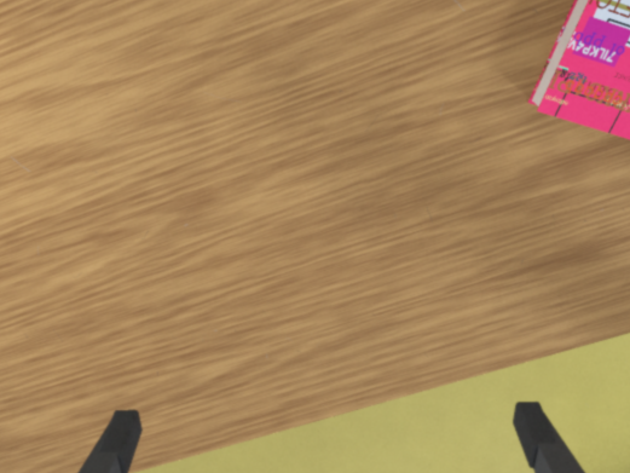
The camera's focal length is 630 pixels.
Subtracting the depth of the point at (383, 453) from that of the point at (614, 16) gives -1273mm.
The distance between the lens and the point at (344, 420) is 1564mm.
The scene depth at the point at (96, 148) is 400mm.
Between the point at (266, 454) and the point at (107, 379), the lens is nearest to the point at (107, 379).
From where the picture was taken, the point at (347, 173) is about 408mm away.
